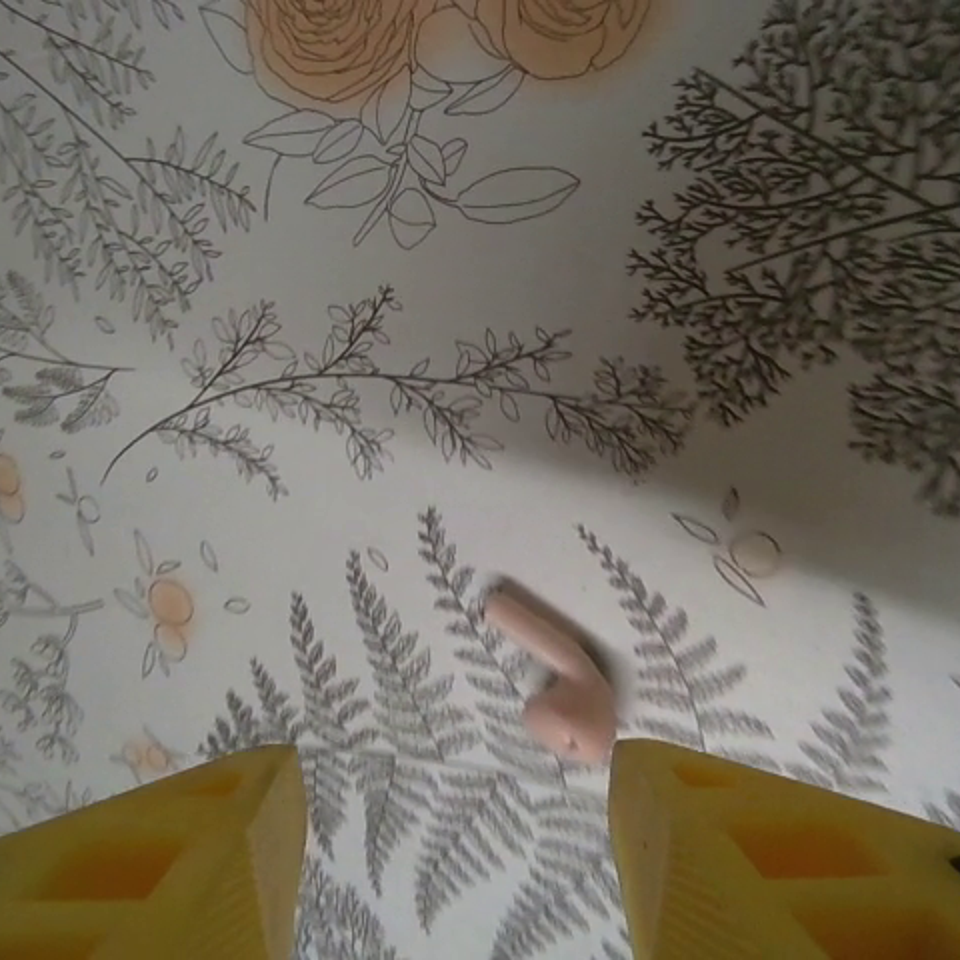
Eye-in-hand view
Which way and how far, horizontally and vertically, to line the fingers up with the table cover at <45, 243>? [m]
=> The offset is 0.090 m left and 0.047 m up.
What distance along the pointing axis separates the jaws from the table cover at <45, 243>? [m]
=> The table cover at <45, 243> is 0.109 m ahead.
